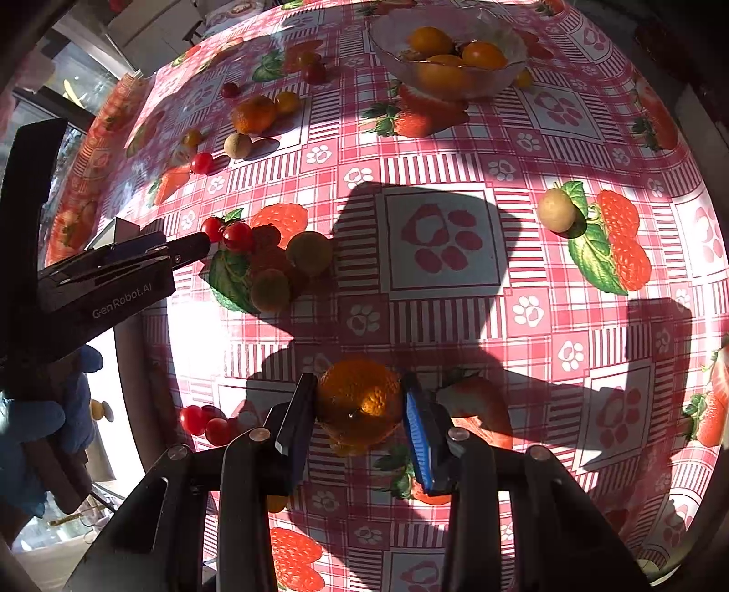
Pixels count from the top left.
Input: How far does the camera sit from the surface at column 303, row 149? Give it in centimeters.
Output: approximately 18.6 cm
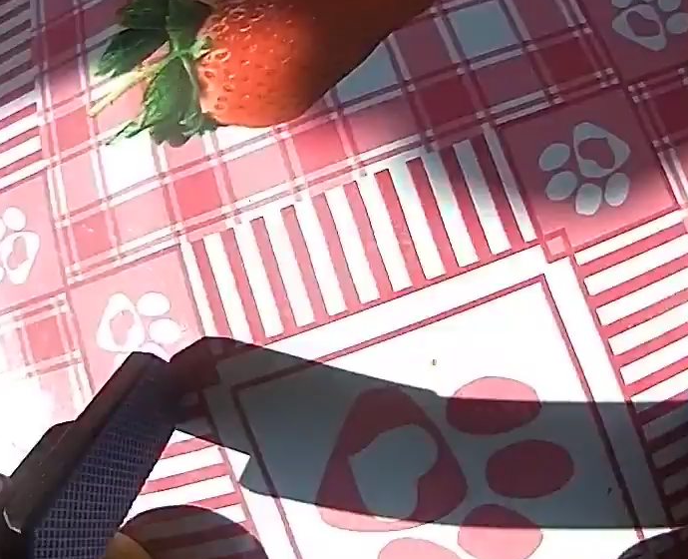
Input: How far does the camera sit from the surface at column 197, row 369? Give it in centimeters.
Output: approximately 12.0 cm
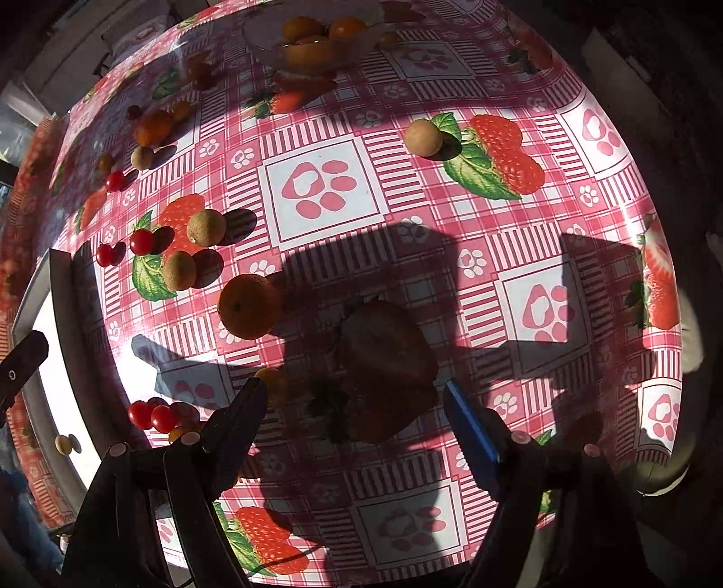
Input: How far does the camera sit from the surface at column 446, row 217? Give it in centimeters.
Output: approximately 16.0 cm
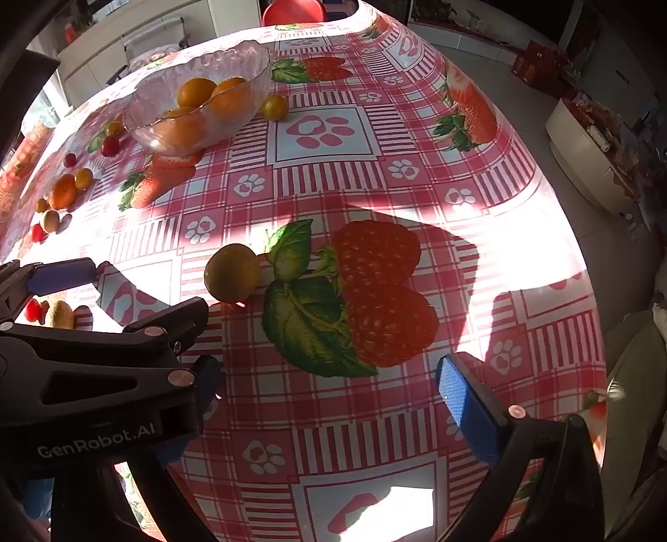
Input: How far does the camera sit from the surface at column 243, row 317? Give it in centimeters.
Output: approximately 11.8 cm
